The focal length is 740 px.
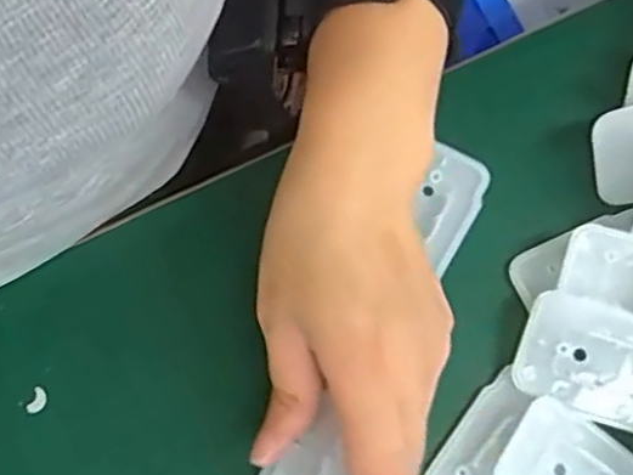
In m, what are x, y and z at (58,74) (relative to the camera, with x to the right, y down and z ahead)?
(-0.070, -0.044, 0.193)

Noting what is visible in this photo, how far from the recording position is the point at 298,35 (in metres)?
0.305

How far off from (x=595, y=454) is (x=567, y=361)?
37 millimetres

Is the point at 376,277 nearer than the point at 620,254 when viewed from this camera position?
Yes

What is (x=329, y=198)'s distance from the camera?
0.264 m

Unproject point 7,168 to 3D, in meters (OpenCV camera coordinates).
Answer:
(-0.088, -0.020, 0.201)

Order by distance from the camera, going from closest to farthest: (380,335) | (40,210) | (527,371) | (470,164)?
1. (380,335)
2. (40,210)
3. (527,371)
4. (470,164)

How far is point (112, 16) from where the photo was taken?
193mm

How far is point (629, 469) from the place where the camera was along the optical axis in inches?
12.27

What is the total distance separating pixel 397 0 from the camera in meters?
0.277

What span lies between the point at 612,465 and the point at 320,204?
0.515ft

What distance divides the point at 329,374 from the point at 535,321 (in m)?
0.110

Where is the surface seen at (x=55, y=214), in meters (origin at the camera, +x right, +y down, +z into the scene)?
(-0.108, -0.009, 0.294)

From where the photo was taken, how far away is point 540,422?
1.013ft

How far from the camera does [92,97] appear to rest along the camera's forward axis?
201mm

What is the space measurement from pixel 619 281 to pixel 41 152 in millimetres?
238

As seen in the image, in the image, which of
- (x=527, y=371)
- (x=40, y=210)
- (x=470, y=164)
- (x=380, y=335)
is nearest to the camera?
(x=380, y=335)

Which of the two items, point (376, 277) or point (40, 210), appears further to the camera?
point (40, 210)

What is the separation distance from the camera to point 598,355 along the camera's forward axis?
0.317 metres

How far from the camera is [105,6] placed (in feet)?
0.626

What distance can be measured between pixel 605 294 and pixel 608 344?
2.1 cm

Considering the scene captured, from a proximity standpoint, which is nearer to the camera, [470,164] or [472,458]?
[472,458]

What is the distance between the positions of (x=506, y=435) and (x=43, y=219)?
0.670 ft
